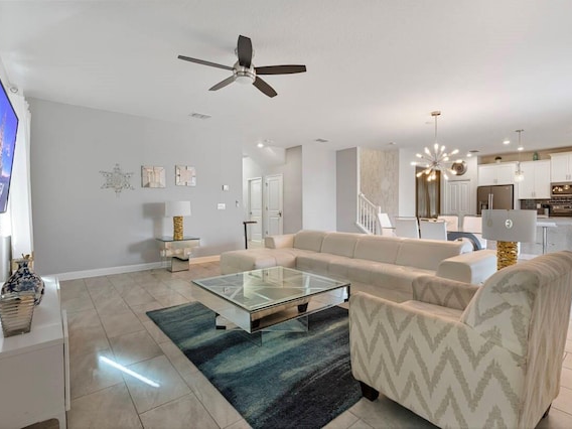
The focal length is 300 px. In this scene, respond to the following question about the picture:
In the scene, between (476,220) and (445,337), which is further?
(476,220)

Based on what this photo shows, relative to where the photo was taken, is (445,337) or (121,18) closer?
(445,337)

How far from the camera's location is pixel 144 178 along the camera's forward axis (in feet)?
18.3

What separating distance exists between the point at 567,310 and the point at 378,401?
3.91 ft

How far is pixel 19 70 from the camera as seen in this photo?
3.68 m

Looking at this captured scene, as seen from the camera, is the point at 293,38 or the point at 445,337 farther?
the point at 293,38

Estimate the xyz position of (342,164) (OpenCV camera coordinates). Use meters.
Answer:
(1.63, -1.41, 8.46)

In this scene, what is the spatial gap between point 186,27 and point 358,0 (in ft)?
4.93

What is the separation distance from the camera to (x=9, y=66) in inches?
140

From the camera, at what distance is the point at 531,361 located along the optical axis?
122 centimetres

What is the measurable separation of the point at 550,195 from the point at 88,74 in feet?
33.9

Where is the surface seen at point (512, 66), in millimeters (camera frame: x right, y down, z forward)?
(2539, -1654, 3264)

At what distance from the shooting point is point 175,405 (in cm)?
190

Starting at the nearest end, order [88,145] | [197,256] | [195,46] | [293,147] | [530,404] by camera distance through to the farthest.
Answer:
[530,404] < [195,46] < [88,145] < [197,256] < [293,147]

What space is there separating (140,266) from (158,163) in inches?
74.9

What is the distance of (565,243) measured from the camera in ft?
18.5

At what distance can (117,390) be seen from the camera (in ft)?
6.82

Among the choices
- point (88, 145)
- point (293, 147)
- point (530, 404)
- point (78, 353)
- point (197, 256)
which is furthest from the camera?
point (293, 147)

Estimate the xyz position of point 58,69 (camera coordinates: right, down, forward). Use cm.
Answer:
(-264, -169, 366)

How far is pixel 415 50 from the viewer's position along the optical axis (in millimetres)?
2992

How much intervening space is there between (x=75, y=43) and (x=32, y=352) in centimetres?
291

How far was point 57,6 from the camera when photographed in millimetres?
2508

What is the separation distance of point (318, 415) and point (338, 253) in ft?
9.37
